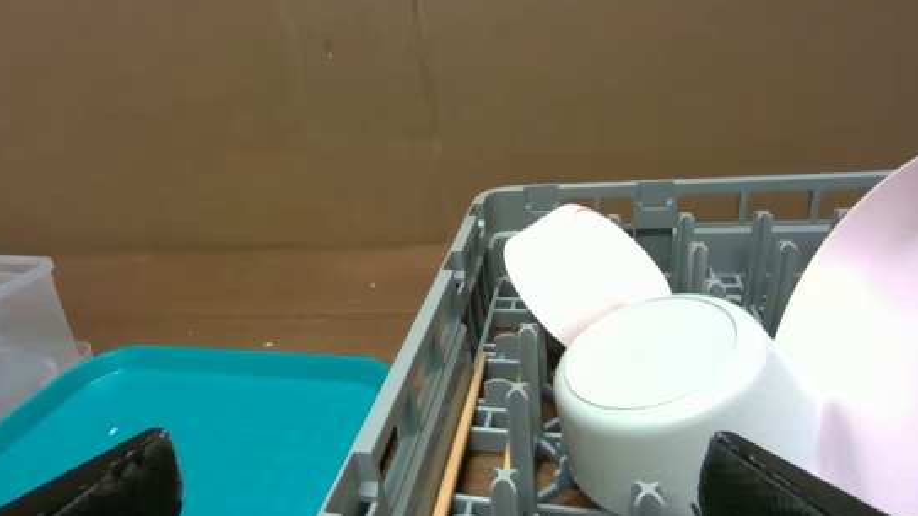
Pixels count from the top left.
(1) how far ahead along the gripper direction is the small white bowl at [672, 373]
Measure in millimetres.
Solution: roughly 114 mm
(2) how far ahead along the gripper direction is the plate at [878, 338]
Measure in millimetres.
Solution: roughly 130 mm
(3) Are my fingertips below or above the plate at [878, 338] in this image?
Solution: below
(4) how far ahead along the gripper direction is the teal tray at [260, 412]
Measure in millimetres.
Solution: roughly 245 mm
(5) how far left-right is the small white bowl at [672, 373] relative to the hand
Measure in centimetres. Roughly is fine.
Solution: 10 cm right
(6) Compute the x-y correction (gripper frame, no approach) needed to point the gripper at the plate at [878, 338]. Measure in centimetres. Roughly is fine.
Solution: 19 cm right, 6 cm down
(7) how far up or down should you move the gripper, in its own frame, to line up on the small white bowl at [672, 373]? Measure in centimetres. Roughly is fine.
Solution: 6 cm down
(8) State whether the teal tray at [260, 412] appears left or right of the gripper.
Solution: left
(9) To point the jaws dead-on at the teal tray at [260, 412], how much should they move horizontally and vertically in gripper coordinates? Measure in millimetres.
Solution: 131 mm left, 198 mm down
